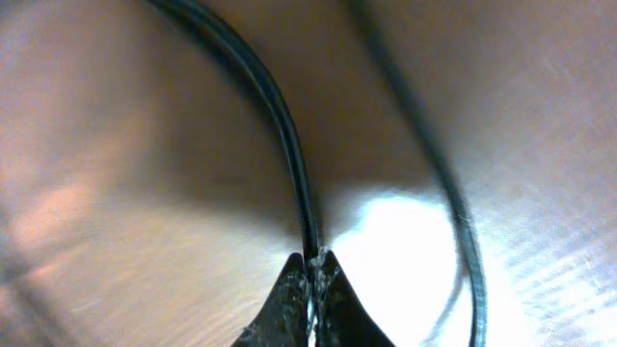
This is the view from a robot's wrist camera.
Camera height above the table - 100 mm
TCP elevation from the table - 23 mm
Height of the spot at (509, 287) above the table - 0 mm
